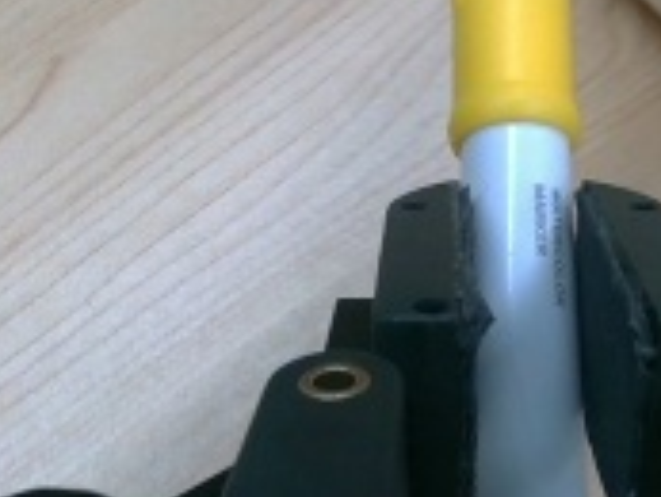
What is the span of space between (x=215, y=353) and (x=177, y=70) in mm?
65

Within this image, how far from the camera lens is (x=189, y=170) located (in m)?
0.178

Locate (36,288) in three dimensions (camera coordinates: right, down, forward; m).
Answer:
(-0.055, 0.008, 0.171)

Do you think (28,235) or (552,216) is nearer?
(552,216)

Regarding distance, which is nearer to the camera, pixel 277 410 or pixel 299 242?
pixel 277 410

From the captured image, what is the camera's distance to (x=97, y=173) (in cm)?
18.0

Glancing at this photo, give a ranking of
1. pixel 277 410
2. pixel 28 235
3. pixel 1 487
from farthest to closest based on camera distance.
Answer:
pixel 28 235
pixel 1 487
pixel 277 410

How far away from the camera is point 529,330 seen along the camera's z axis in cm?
9.8

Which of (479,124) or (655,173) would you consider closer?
(479,124)

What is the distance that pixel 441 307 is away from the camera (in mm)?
84

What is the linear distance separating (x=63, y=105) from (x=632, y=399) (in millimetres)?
145

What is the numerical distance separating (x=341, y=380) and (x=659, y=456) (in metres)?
0.033

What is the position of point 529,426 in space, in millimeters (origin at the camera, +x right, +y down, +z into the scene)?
(23, 20, 92)

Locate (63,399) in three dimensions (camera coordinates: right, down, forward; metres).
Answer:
(-0.048, 0.028, 0.161)

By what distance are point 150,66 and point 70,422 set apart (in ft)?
0.256

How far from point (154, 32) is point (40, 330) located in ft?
0.232

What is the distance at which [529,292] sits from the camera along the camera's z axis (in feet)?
0.331

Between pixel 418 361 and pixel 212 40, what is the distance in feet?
0.422

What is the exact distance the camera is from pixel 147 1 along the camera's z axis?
7.79 inches

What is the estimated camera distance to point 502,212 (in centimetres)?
10.7

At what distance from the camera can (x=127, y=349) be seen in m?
0.163

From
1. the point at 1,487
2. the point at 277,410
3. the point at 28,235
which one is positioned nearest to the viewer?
the point at 277,410

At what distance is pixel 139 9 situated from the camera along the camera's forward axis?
0.197 meters
